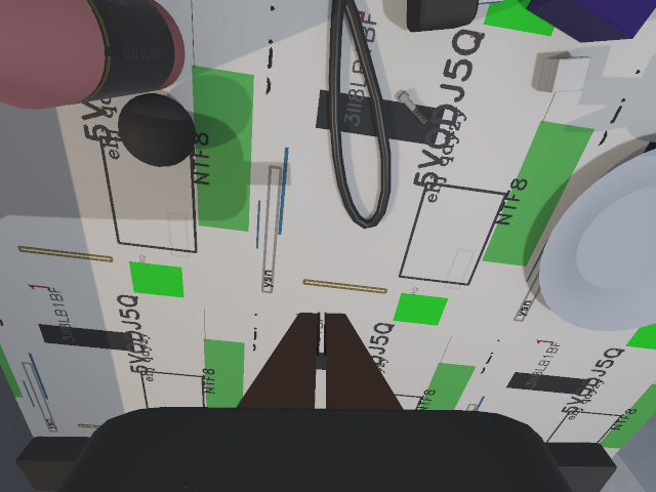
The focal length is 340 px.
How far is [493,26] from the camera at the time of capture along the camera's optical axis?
18.6cm

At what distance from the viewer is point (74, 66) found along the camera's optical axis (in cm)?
11.1

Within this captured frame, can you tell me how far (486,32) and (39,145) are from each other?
11.04 inches

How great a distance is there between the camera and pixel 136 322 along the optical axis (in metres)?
0.287

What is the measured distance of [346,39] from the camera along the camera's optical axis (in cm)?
18.9

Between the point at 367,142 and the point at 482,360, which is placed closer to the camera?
the point at 367,142

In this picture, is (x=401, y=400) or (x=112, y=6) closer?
(x=112, y=6)

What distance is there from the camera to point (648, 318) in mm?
268

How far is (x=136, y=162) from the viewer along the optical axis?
0.727 ft

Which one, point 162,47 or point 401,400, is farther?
point 401,400

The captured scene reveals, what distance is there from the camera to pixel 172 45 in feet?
0.577

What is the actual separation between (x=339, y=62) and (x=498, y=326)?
9.66 inches

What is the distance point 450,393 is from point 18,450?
74.5 centimetres

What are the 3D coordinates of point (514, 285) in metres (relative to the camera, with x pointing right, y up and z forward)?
(0.149, -0.032, 0.270)

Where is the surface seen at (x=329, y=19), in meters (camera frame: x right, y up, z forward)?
(0.001, 0.124, 0.185)

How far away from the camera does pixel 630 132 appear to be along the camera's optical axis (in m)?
0.214

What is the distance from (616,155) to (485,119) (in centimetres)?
9.4
